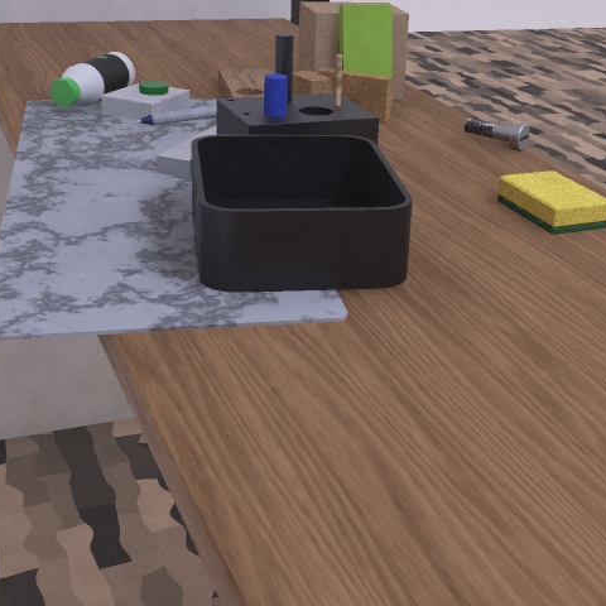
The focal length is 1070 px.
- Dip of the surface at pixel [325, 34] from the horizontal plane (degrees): 90
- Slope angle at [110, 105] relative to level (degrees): 90
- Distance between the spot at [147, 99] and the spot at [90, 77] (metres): 0.074
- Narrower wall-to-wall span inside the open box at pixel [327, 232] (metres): 0.150
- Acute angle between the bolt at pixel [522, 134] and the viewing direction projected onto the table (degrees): 53
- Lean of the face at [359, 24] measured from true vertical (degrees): 11
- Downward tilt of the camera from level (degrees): 24
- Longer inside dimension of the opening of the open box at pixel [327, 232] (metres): 0.190
